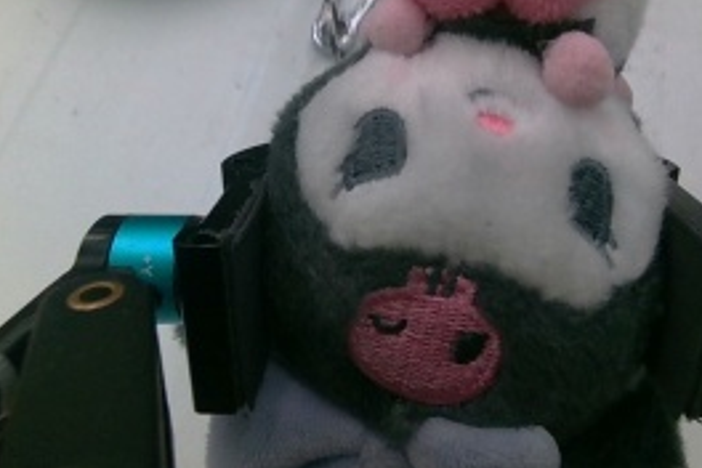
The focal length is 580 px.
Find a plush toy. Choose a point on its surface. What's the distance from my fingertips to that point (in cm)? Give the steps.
Where the fingertips would meet: at (435, 195), depth ≈ 11.4 cm
Plush toy: at (466, 182), depth ≈ 6.1 cm
Forward = object depth − fingertip depth = 6.1 − 11.4 = -5.3 cm
Right of the fingertips ≈ -0.1 cm
Down from the fingertips ≈ -0.5 cm
Straight-line distance = √(forward² + right² + down²) = √((-5.3)² + (-0.1)² + (-0.5)²) = 5.3 cm
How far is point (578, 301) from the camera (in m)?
0.06
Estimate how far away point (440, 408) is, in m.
0.06
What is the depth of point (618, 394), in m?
0.07
